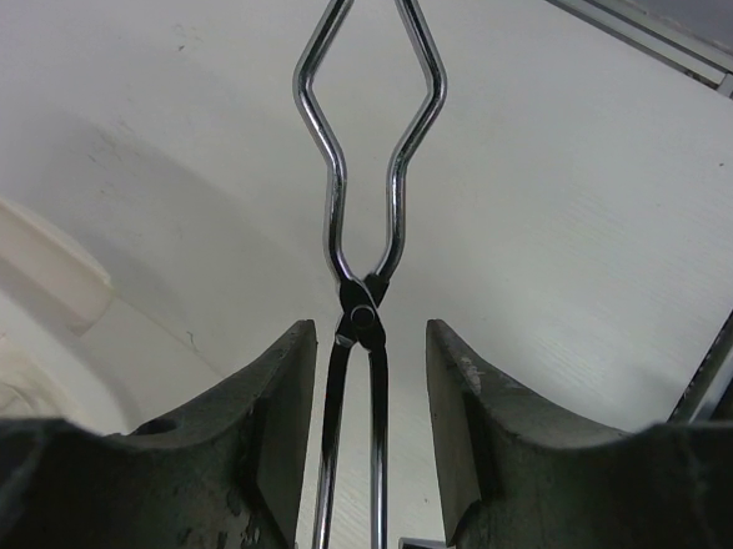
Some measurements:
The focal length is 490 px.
Input: Please report the distance between the lens and point (255, 298). [meters]
Output: 0.357 m.
Input: Point (452, 523) or point (555, 55): which one is farther away from the camera?
Output: Point (555, 55).
Input: What's the as-the-crow-flies distance from point (154, 291) to point (423, 497)? [meters]
Output: 0.243 m.
Input: Checking: how far is point (423, 497) from my camera right now? [meters]
Output: 0.330 m.
Input: Find the depth of point (480, 104). [meters]
Output: 0.359 m.
Input: Point (134, 348) from point (452, 523), distance? [meters]
Output: 0.320 m.
Input: I want to know how far point (555, 55) is from point (255, 298). [meters]
Output: 0.288 m.
Input: Tell me how far into the scene point (134, 348) sits, measured from the camera. [meters]
Output: 0.358 m.
